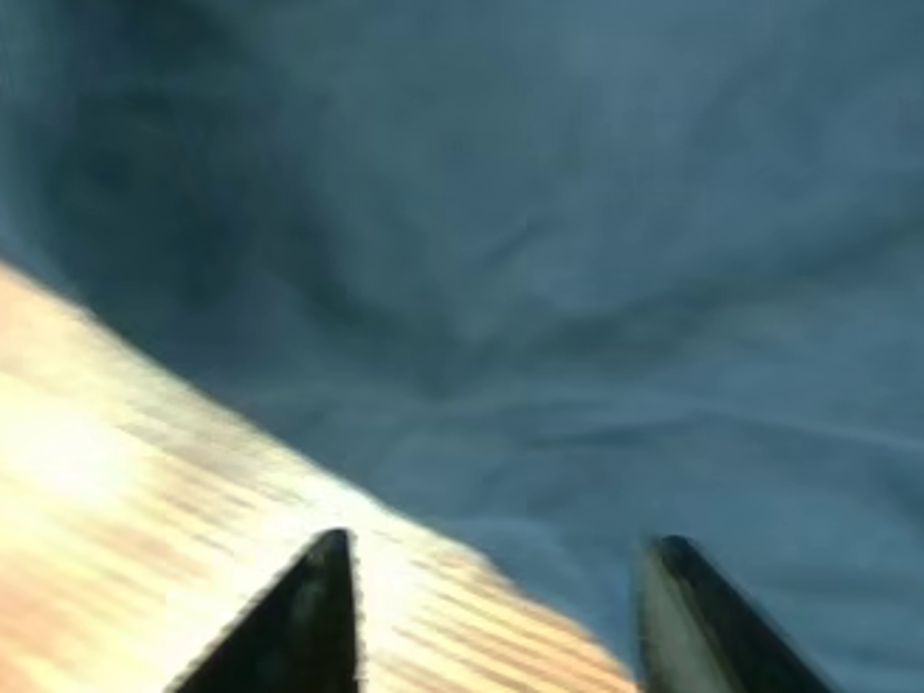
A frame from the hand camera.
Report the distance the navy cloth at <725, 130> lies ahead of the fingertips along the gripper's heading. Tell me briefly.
Around 12.0 cm to go.
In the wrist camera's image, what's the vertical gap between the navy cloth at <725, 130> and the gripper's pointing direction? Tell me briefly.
It's 1.0 cm up.
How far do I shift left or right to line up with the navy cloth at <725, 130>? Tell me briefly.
4.4 cm to the right or so.
